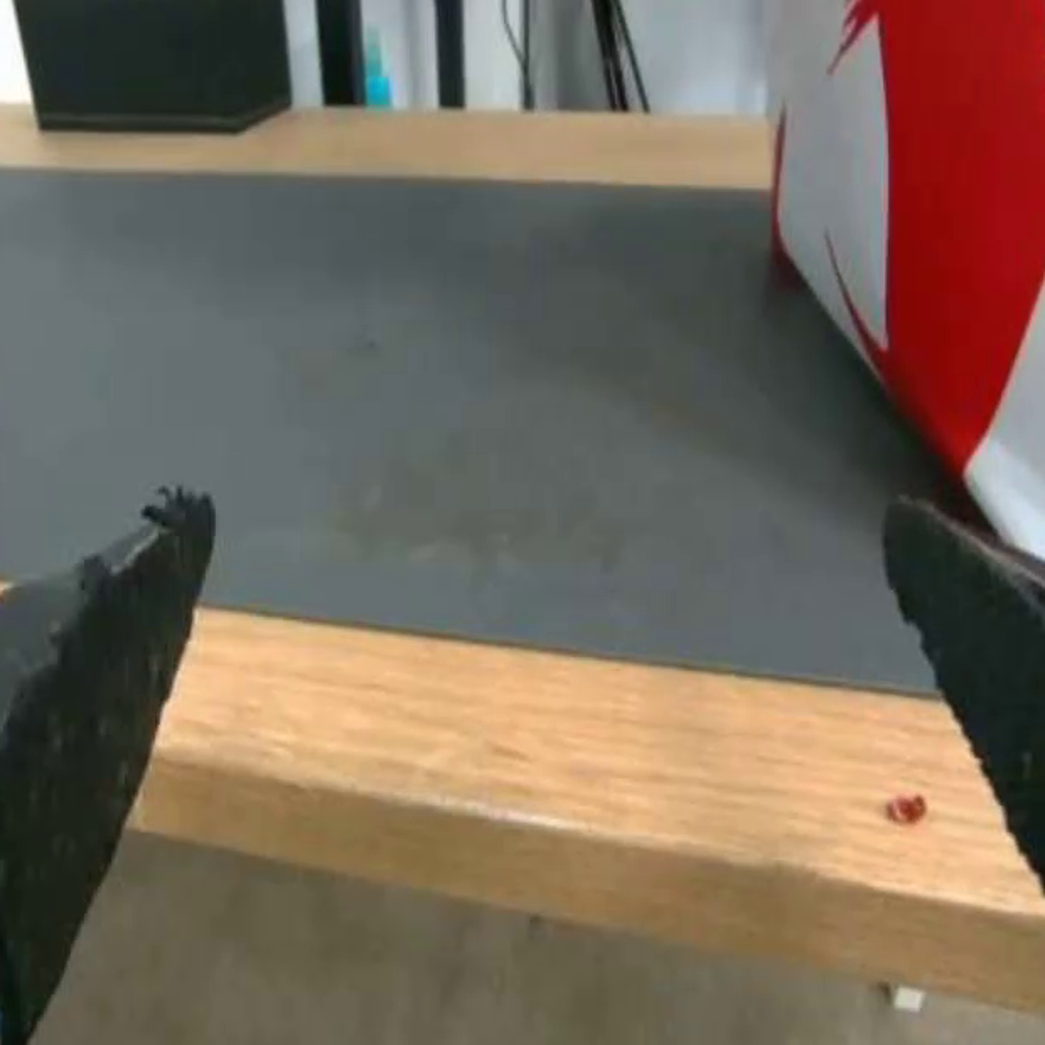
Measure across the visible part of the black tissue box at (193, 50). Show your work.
True size ≈ 23.2 cm
Endpoints: (23, 58), (288, 47)
Apparent size = √((288 − 23)² + (58 − 47)²) = 265 px
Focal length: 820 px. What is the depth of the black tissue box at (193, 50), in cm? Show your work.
Depth = focal length × true size ÷ apparent size = 820 × 23.2 ÷ 265 = 71.8 cm
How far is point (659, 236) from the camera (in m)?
0.493
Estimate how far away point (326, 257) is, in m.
0.484
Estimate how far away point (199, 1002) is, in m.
1.033
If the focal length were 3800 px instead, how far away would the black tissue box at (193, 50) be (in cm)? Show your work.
Depth = focal length × true size ÷ apparent size = 3800 × 23.2 ÷ 265 = 332.7 cm
